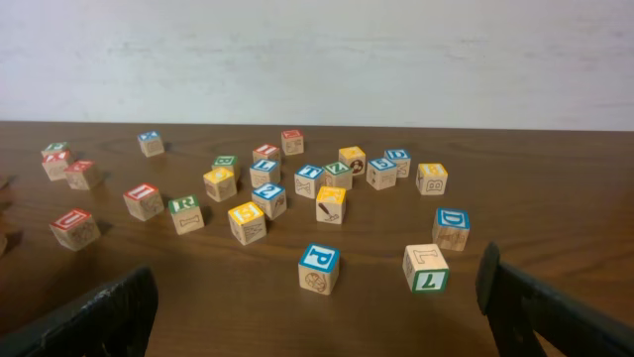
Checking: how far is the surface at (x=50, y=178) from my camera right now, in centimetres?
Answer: The surface at (x=50, y=178) appears at a camera distance of 47.2 centimetres.
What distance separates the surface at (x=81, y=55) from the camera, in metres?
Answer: In camera coordinates, the surface at (x=81, y=55) has a depth of 0.596 metres.
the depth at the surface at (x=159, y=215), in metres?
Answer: Looking through the camera, the surface at (x=159, y=215) is about 0.399 metres away.
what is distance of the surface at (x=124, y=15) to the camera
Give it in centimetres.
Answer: The surface at (x=124, y=15) sits 55.4 centimetres from the camera.
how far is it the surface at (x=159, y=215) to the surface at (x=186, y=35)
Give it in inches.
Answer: From the surface at (x=159, y=215) to the surface at (x=186, y=35) it is 13.3 inches.
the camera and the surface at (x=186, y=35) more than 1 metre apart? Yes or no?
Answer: no
